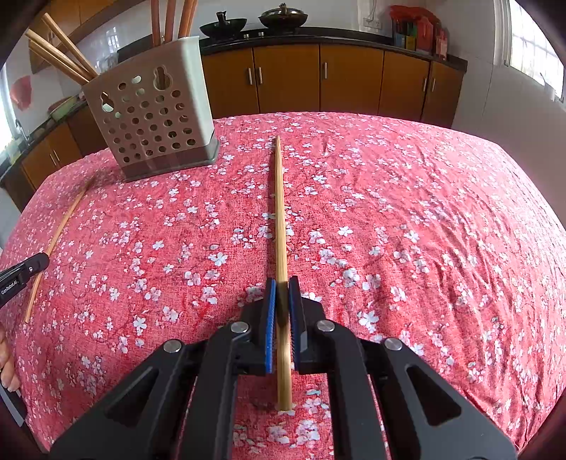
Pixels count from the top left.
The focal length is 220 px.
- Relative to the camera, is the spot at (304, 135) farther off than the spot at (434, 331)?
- Yes
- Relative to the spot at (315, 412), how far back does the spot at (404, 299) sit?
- 36 millimeters behind.
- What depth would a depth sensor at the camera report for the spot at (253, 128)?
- Approximately 281 millimeters.
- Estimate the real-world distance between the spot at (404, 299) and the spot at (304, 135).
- Somewhere around 223 millimeters.
